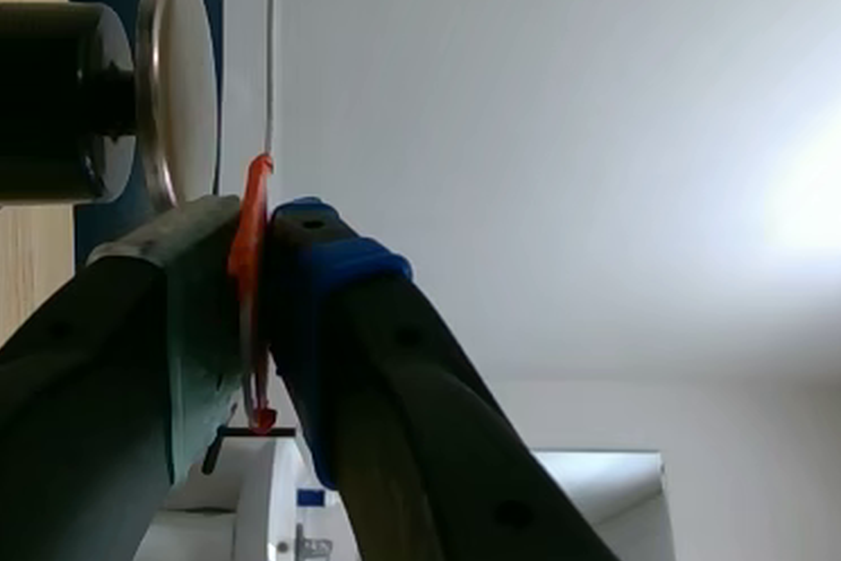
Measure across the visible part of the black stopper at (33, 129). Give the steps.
Physical span ≈ 3.5 cm
Endpoints: (33, 3), (33, 202)
Span in pixels = 202 - 3 = 199 px
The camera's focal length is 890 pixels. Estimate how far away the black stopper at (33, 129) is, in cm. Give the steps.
Distance from the camera = focal length × physical span / span in pixels = 890 × 3.5 / 199 = 15.7 cm
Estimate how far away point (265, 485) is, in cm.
216.3
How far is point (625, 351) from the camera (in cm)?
242.9
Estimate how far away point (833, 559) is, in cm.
239.0
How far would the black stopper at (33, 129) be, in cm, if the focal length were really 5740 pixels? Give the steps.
Distance from the camera = focal length × physical span / span in pixels = 5740 × 3.5 / 199 = 101.0 cm
